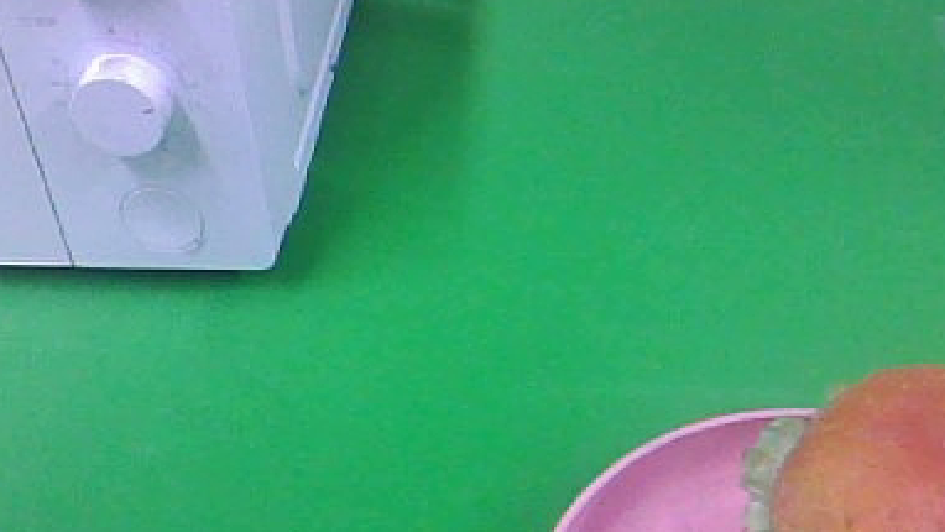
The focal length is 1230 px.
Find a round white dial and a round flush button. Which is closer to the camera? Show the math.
Round white dial: at (119, 107), depth ≈ 46.4 cm
Round flush button: at (164, 218), depth ≈ 52.2 cm
Comparison: 46.4 < 52.2
Answer: round white dial
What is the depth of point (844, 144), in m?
0.611
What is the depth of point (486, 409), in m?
0.502
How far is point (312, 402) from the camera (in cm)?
50.9
